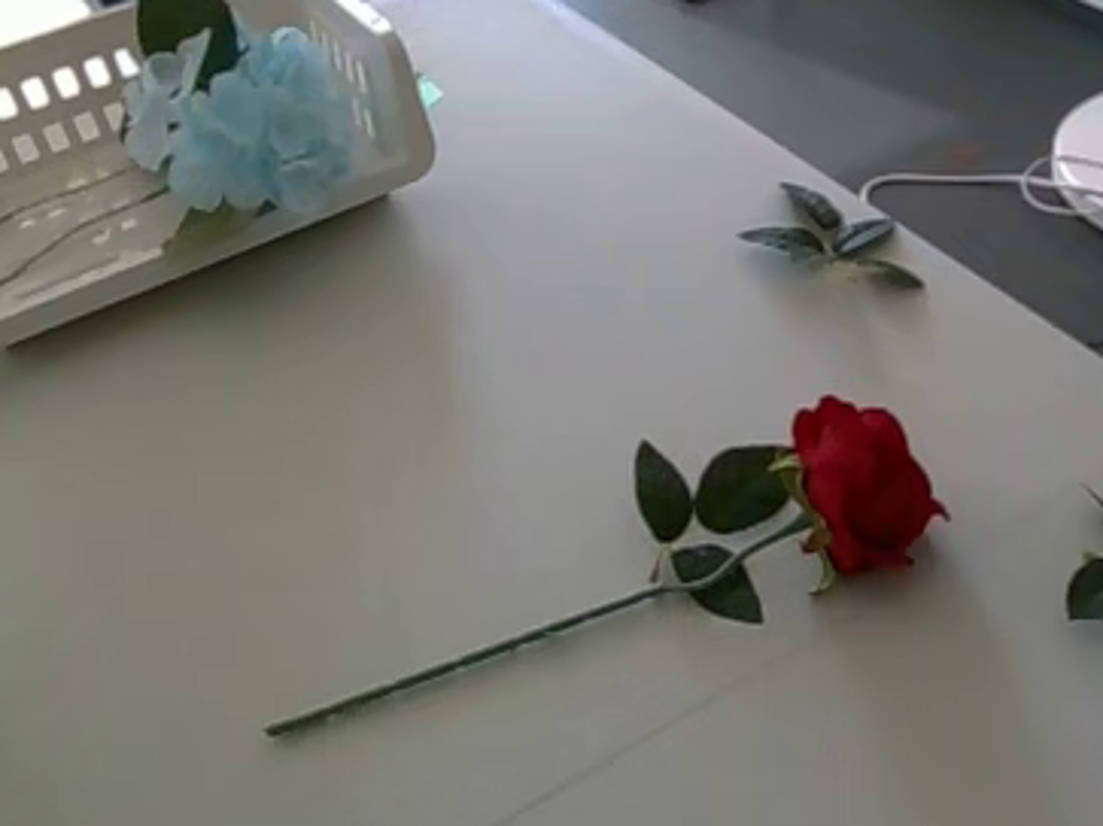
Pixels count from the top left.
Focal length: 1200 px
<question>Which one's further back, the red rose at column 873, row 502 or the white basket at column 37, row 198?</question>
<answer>the white basket</answer>
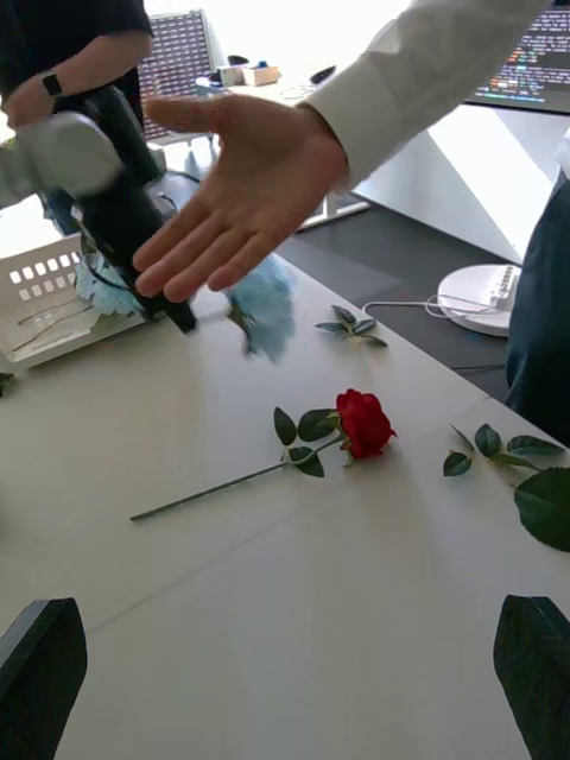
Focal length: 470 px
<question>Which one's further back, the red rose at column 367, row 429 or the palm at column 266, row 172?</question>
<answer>the red rose</answer>
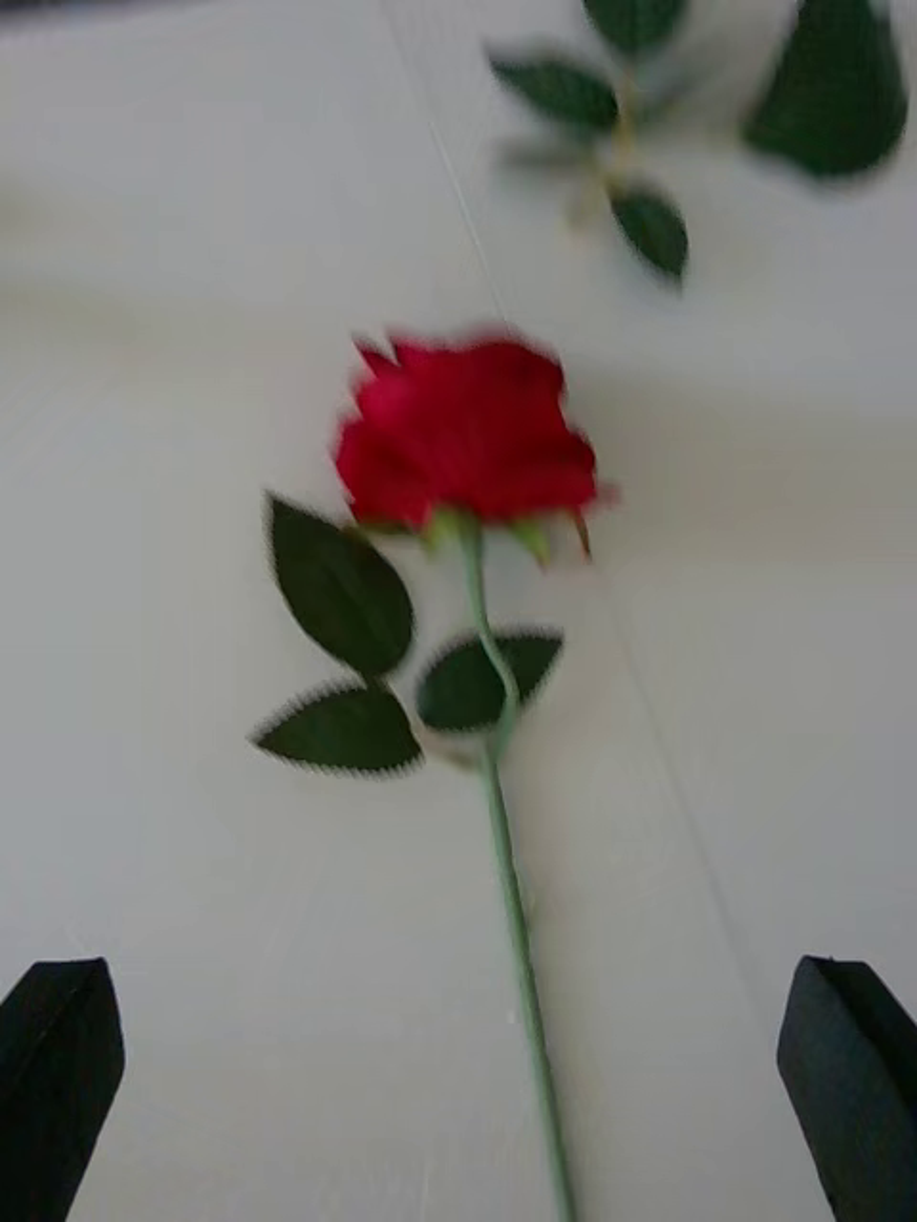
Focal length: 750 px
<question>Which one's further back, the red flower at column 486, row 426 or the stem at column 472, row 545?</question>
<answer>the stem</answer>
